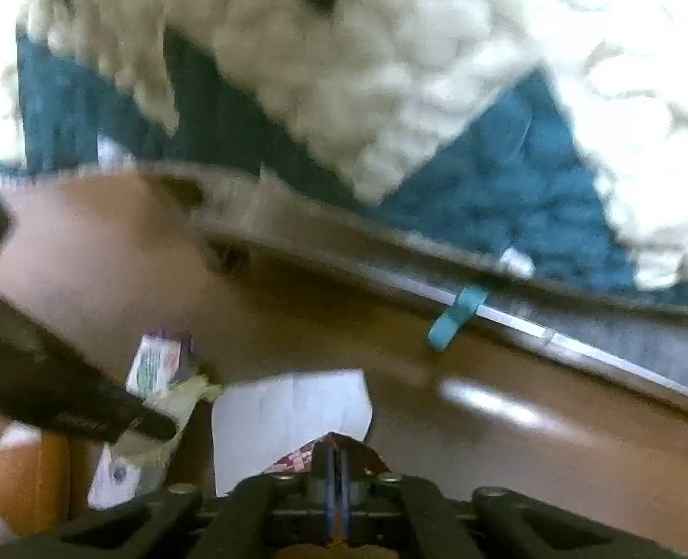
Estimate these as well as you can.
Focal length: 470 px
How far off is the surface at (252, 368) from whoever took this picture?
about 445 mm

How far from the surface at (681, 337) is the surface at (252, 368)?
about 379 mm

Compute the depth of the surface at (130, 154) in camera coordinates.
about 302 mm

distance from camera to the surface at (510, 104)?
about 145 mm

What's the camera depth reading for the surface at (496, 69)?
about 136 mm

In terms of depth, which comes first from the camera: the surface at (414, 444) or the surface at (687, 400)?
the surface at (687, 400)

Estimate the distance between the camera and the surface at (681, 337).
about 287 mm

